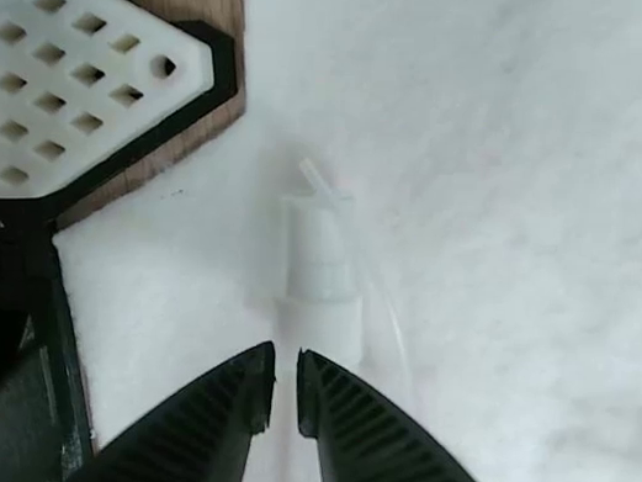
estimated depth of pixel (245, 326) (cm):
15.8
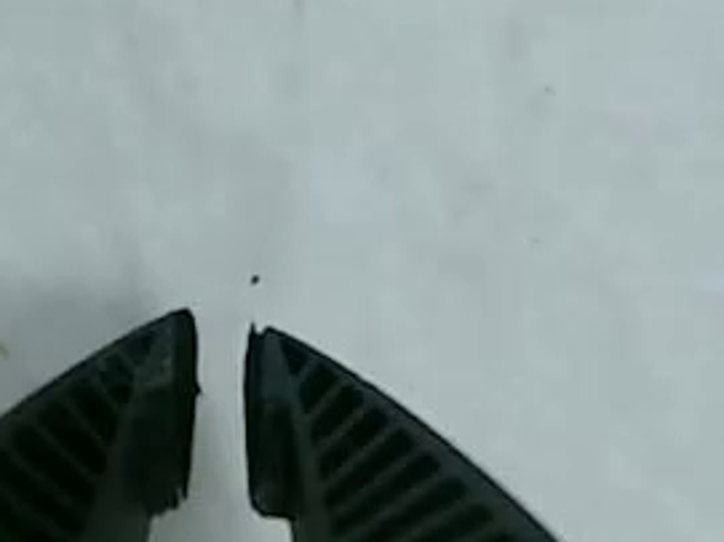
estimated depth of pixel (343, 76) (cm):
18.7
